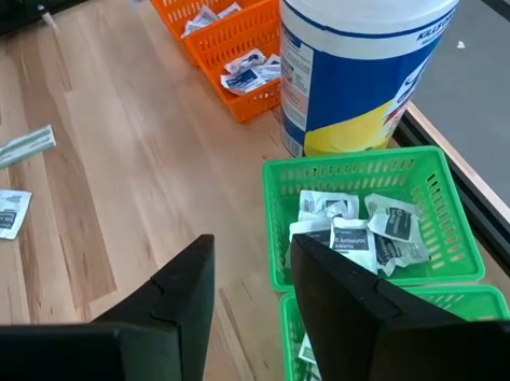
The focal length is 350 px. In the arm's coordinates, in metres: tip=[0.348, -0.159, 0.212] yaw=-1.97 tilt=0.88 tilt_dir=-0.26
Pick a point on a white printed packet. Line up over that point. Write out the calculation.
White printed packet: at (5, 208)
Where the gripper would land: (278, 331)
Gap right in the image ≈ -0.291 m
Gap up in the image ≈ 0.129 m
Image right, in the arm's axes = (cos(yaw), sin(yaw)) = (cos(-1.97), sin(-1.97)) = (-0.389, -0.921)
Image up, in the arm's axes = (-sin(yaw), cos(yaw)) = (0.921, -0.389)
Move = gap right · image right + gap up · image up = -0.291 · (-0.389, -0.921) + 0.129 · (0.921, -0.389) = (0.232, 0.218) m
New position = tip + move = (0.348, -0.159) + (0.232, 0.218) = (0.580, 0.059) m
Distance to move = √(0.232² + 0.218²) = 0.318 m
Lined up already (within 0.02 m)? 0.318 ≥ 0.02, so no
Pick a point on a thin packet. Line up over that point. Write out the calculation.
Thin packet: at (394, 223)
Where the gripper would land: (278, 331)
Gap right in the image ≈ 0.110 m
Gap up in the image ≈ 0.087 m
Image right, in the arm's axes = (cos(yaw), sin(yaw)) = (cos(-1.97), sin(-1.97)) = (-0.389, -0.921)
Image up, in the arm's axes = (-sin(yaw), cos(yaw)) = (0.921, -0.389)
Move = gap right · image right + gap up · image up = 0.110 · (-0.389, -0.921) + 0.087 · (0.921, -0.389) = (0.037, -0.135) m
New position = tip + move = (0.348, -0.159) + (0.037, -0.135) = (0.385, -0.294) m
Distance to move = √(0.037² + (-0.135)²) = 0.140 m
Lined up already (within 0.02 m)? 0.140 ≥ 0.02, so no
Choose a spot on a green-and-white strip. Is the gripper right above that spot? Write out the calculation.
Green-and-white strip: at (37, 142)
Where the gripper would land: (278, 331)
Gap right in the image ≈ -0.277 m
Gap up in the image ≈ 0.216 m
Image right, in the arm's axes = (cos(yaw), sin(yaw)) = (cos(-1.97), sin(-1.97)) = (-0.389, -0.921)
Image up, in the arm's axes = (-sin(yaw), cos(yaw)) = (0.921, -0.389)
Move = gap right · image right + gap up · image up = -0.277 · (-0.389, -0.921) + 0.216 · (0.921, -0.389) = (0.307, 0.171) m
New position = tip + move = (0.348, -0.159) + (0.307, 0.171) = (0.655, 0.012) m
Distance to move = √(0.307² + 0.171²) = 0.351 m
Lined up (within 0.02 m)? 0.351 ≥ 0.02, so no
